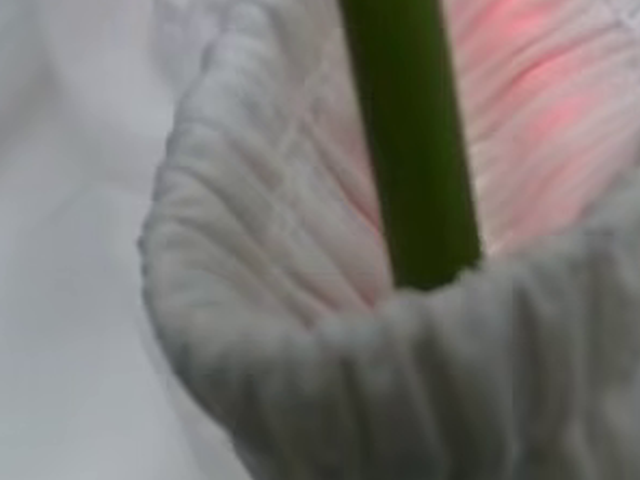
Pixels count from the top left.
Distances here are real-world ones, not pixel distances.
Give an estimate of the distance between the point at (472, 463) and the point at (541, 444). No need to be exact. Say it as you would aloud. seven millimetres
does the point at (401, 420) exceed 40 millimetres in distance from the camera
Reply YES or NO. YES
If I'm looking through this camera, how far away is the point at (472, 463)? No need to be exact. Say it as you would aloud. seventy-nine millimetres
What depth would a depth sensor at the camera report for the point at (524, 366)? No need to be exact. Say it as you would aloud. eighty millimetres
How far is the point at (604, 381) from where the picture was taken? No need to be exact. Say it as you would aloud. eighty-two millimetres
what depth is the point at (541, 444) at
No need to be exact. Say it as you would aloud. eighty-one millimetres
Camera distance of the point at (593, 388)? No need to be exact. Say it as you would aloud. eighty-two millimetres
